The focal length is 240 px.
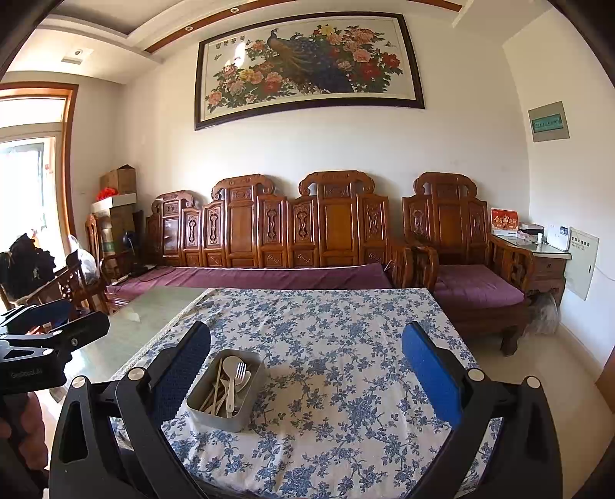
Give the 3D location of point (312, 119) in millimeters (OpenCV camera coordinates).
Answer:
(46, -1023, 1513)

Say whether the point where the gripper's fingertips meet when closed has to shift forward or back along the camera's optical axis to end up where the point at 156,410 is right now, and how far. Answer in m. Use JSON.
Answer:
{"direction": "back", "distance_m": 0.074}

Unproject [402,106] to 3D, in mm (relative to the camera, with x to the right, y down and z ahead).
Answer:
(704, -1117, 1367)

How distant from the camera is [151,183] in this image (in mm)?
1852

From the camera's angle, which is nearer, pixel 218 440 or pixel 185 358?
pixel 185 358

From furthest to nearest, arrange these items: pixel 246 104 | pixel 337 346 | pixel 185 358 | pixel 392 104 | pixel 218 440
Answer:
pixel 246 104 → pixel 392 104 → pixel 337 346 → pixel 218 440 → pixel 185 358

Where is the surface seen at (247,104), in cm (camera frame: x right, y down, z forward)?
(-45.5, -121.1, 152.6)

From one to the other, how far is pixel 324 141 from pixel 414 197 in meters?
0.754

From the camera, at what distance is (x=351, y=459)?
0.299m

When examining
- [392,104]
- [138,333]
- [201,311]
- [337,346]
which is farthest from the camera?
[392,104]

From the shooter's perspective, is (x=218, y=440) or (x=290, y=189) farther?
(x=290, y=189)

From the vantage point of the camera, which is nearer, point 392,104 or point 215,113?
point 392,104

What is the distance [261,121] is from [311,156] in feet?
1.598

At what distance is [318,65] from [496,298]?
1940 millimetres

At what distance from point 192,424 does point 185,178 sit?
1.943m

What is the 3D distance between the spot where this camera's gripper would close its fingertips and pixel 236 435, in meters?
0.411

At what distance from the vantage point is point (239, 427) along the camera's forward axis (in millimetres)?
366

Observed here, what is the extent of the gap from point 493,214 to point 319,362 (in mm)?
1721

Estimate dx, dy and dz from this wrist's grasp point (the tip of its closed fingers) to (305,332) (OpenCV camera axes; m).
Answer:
(-0.002, 0.193, 0.583)

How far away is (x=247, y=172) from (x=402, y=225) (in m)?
1.221

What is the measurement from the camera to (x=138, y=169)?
183.1cm

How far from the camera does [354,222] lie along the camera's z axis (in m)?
1.583

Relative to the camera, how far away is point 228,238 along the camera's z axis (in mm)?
1755

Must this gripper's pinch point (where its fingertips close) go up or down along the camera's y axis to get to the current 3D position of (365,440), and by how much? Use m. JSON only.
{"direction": "down", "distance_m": 0.303}

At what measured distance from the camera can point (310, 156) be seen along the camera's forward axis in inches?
62.92

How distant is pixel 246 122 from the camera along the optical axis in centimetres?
158.6

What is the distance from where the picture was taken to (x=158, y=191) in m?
1.864
